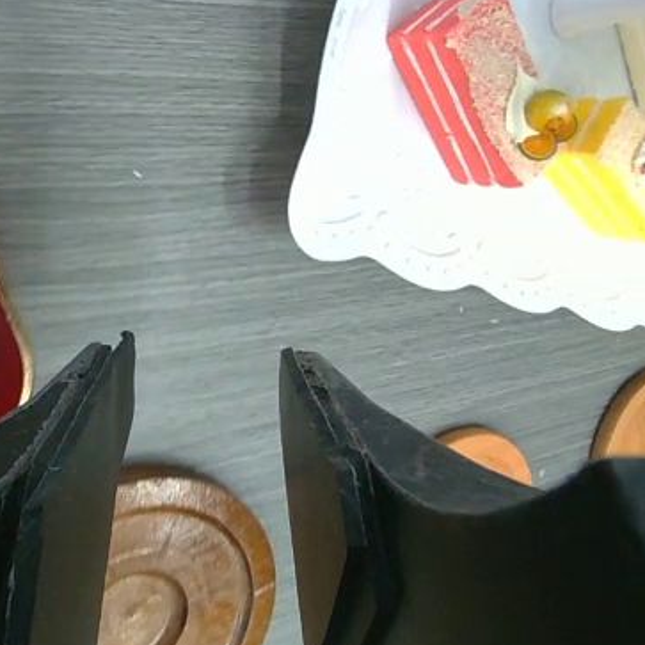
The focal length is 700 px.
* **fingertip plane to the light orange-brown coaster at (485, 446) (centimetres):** 5.4
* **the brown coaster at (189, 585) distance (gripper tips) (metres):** 0.130
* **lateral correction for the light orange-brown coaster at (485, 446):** right
